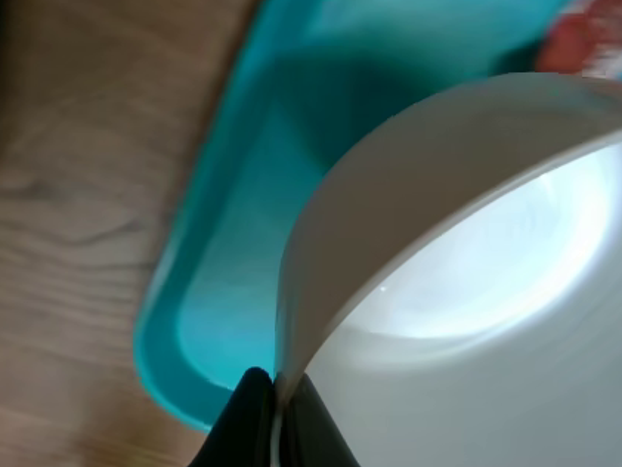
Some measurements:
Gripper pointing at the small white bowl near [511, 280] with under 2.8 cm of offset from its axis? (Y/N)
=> N
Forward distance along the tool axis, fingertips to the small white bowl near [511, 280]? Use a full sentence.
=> The approach depth from the fingertips to the small white bowl near [511, 280] is about 4.9 cm.
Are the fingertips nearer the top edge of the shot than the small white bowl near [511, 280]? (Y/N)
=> N.
